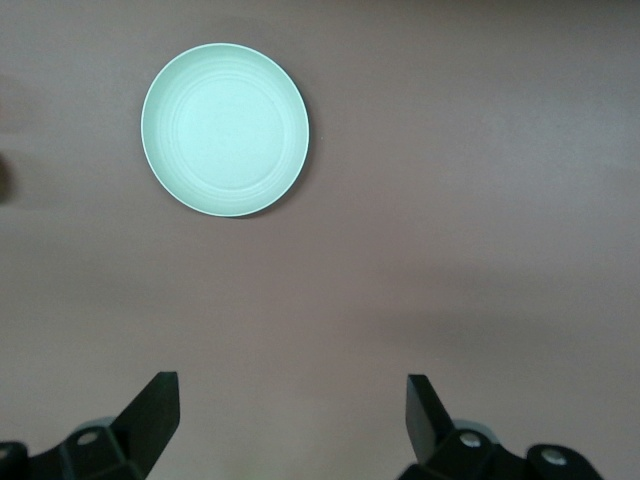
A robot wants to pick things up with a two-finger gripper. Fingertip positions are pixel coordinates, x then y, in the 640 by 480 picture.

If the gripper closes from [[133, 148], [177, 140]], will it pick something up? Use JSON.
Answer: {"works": true}

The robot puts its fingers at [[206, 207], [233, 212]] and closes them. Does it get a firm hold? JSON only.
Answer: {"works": false, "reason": "too_narrow"}

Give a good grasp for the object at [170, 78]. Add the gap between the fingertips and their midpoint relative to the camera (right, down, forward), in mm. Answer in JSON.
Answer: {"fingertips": [[244, 72], [252, 42]], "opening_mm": 39, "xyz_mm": [-98, -243, 508]}

